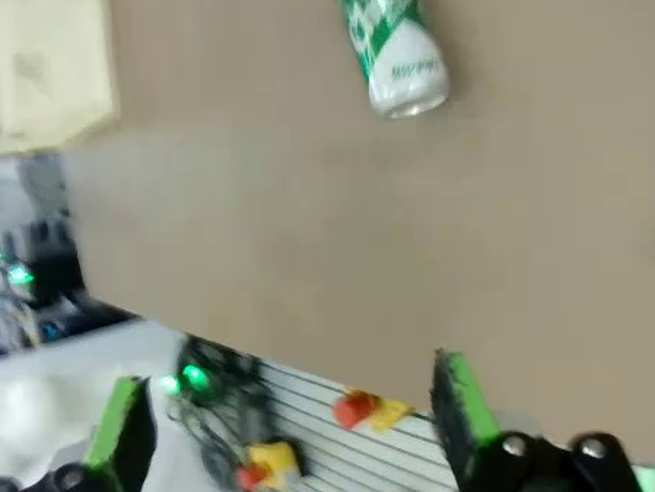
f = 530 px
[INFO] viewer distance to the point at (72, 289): 305.7 cm
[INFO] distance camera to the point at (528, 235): 31.9 cm
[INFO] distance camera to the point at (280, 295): 53.5 cm
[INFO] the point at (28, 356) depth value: 177.9 cm
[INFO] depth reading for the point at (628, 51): 24.3 cm
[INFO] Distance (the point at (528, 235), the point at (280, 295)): 28.5 cm
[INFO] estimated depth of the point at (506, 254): 33.3 cm
